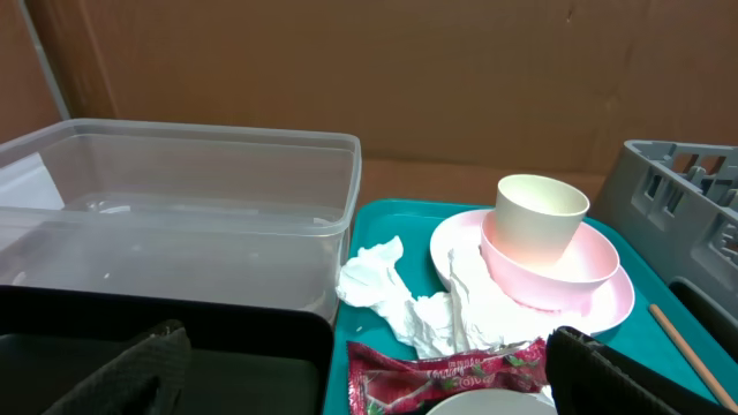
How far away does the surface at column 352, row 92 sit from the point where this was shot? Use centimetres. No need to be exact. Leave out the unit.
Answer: 57
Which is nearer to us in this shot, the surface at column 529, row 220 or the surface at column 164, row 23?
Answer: surface at column 529, row 220
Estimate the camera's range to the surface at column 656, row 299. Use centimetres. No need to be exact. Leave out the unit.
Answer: 35
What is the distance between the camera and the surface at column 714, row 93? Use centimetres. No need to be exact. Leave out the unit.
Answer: 54
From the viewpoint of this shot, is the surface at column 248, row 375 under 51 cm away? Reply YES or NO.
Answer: YES.
